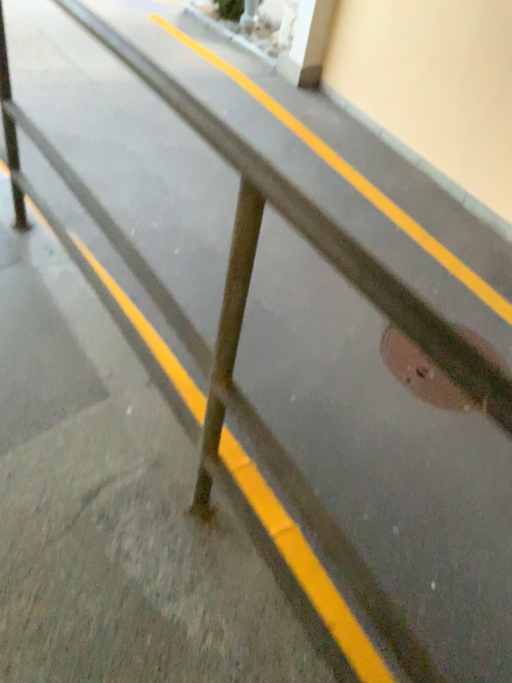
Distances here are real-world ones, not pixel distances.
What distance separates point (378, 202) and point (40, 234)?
1664 mm

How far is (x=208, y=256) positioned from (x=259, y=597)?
265 cm

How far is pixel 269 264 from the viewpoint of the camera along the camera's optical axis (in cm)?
406

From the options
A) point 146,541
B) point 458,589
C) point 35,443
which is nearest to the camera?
point 146,541

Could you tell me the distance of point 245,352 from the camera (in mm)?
3326

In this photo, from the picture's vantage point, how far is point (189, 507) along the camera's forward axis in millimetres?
1450

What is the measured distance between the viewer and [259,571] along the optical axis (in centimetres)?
135

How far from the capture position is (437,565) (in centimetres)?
245

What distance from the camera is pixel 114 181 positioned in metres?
4.41

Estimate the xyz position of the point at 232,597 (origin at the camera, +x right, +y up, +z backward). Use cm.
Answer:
(-5, -60, -130)

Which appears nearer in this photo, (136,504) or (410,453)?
(136,504)

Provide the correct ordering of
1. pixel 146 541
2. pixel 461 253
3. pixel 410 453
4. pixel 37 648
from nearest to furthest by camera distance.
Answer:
pixel 37 648, pixel 146 541, pixel 410 453, pixel 461 253

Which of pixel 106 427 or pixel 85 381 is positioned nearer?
pixel 106 427

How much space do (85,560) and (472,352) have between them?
1.08 meters

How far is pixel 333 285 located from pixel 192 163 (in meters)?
1.87

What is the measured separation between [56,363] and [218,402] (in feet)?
2.70

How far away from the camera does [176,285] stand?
3.39m

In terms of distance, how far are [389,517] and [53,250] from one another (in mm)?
1826

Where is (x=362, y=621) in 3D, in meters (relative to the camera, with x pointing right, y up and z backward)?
(0.42, -1.12, -2.24)

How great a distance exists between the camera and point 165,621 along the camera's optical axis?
4.06 ft

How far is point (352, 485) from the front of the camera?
2.69 m

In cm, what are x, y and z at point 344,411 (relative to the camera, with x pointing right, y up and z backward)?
(47, -41, -304)

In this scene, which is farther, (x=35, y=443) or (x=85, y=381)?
(x=85, y=381)
